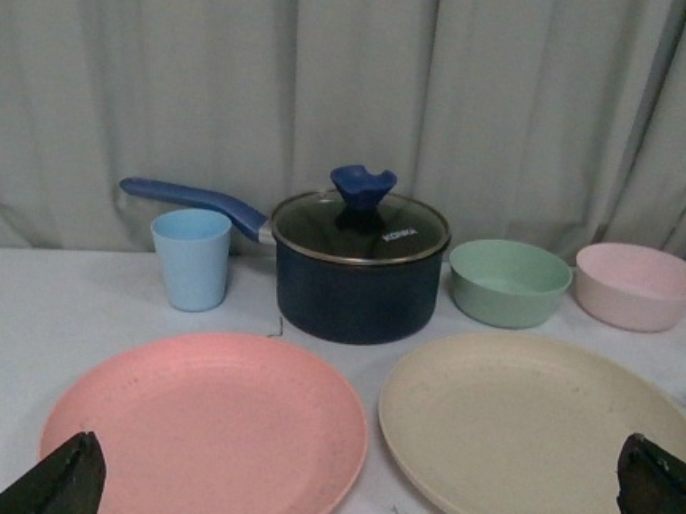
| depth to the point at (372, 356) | 57 cm. |
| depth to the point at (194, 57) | 59 cm. |
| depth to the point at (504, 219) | 71 cm. |
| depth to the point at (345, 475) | 41 cm. |
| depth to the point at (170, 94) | 61 cm. |
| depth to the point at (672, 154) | 67 cm. |
